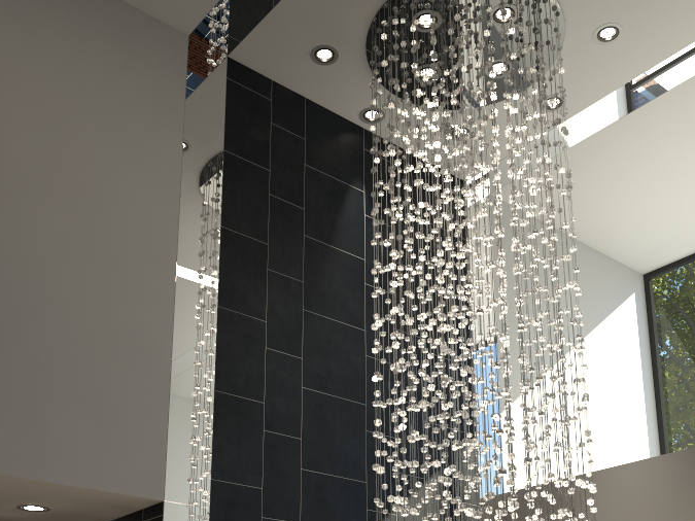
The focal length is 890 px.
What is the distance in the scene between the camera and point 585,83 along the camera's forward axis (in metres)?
6.77

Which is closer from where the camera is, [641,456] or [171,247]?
[171,247]

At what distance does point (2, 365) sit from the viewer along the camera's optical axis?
4582 millimetres

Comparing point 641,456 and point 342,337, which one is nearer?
point 342,337

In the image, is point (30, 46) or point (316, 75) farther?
point (316, 75)

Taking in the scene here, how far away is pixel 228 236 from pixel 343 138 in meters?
1.50

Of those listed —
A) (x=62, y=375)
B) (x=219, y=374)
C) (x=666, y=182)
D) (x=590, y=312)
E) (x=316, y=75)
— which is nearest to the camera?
(x=62, y=375)

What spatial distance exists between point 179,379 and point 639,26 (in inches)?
148

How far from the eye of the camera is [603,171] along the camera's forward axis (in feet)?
25.2

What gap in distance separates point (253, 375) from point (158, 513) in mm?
1126

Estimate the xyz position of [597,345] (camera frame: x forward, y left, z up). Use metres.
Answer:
(8.28, -2.31, -0.78)

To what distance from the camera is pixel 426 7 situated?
20.1 feet

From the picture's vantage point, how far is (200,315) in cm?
551

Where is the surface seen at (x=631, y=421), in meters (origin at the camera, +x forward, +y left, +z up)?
(8.22, -2.66, -1.48)

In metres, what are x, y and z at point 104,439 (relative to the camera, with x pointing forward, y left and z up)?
(4.77, 1.33, -0.96)

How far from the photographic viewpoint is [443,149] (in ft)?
19.8

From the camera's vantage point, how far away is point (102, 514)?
203 inches

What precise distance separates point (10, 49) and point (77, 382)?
1.93m

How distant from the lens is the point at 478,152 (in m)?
7.47

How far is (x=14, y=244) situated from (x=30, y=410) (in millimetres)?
918

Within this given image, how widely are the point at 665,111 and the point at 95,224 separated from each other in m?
4.27

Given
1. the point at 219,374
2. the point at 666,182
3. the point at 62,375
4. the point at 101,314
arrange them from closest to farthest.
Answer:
the point at 62,375 → the point at 101,314 → the point at 219,374 → the point at 666,182

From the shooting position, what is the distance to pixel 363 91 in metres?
6.82
